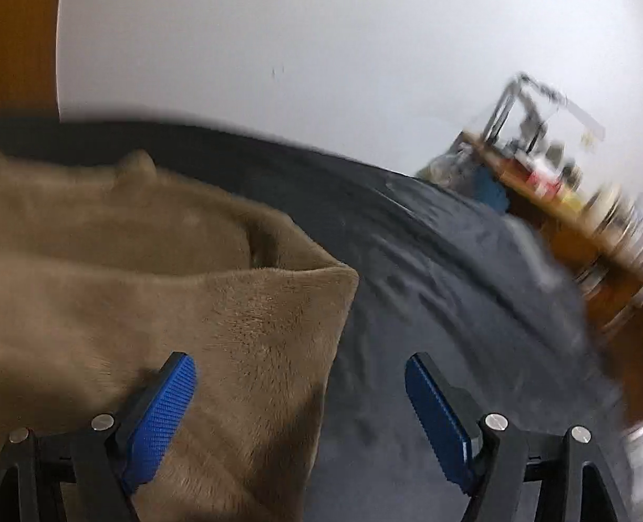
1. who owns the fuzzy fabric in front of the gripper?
i can't tell who owns it from the photo.
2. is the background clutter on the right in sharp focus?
no, it's pretty blurry
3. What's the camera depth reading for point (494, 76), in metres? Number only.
1.201
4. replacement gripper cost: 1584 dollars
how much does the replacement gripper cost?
the replacement gripper costs 1584 dollars.
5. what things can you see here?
there's a brown fuzzy cloth, a black sheet, a gripper with blue pads, a pale wall and a cluttered wooden desk or shelf.
